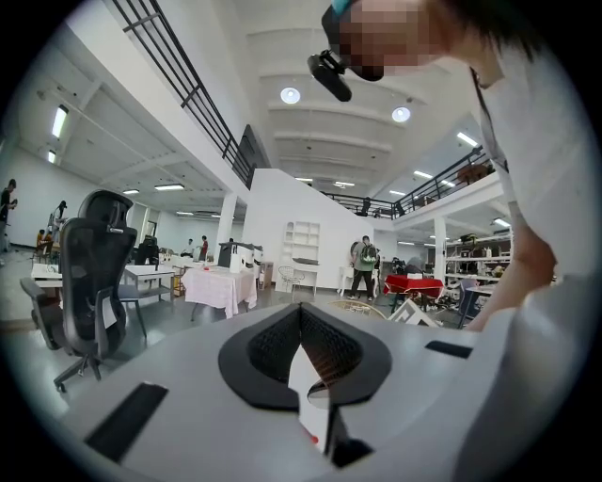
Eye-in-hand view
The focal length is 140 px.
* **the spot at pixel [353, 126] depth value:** 169.5 inches.
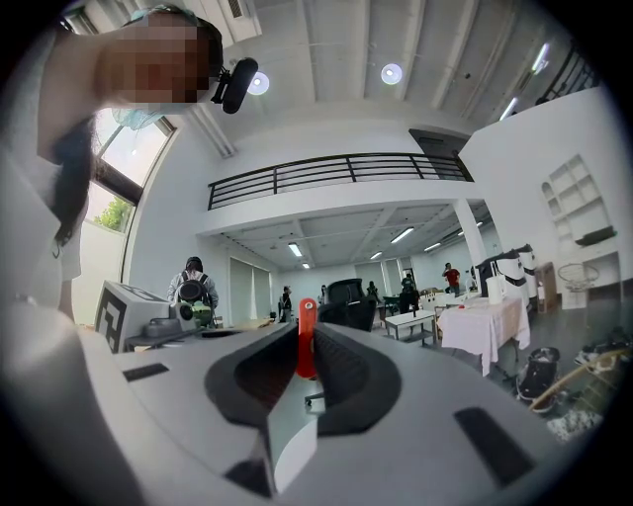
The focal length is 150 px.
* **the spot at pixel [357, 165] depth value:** 111.1 inches.
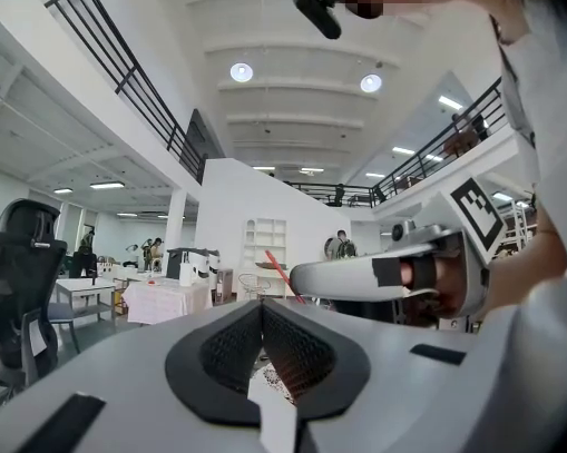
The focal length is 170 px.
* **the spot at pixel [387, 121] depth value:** 184.3 inches.
